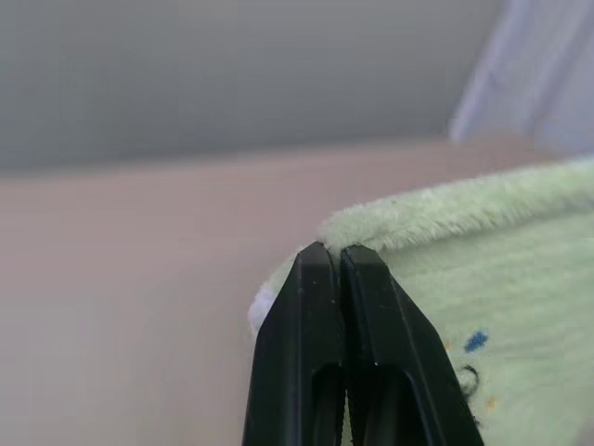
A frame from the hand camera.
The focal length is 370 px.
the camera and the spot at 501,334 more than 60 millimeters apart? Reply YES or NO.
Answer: YES
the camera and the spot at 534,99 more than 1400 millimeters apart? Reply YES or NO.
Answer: NO
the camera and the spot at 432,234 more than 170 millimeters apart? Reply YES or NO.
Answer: NO
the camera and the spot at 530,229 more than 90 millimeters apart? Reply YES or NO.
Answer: YES
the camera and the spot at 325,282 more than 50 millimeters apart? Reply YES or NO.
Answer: YES
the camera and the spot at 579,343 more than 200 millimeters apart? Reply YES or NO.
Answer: NO
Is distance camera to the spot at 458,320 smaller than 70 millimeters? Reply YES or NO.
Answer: NO
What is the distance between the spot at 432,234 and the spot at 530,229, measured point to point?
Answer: 44 millimeters
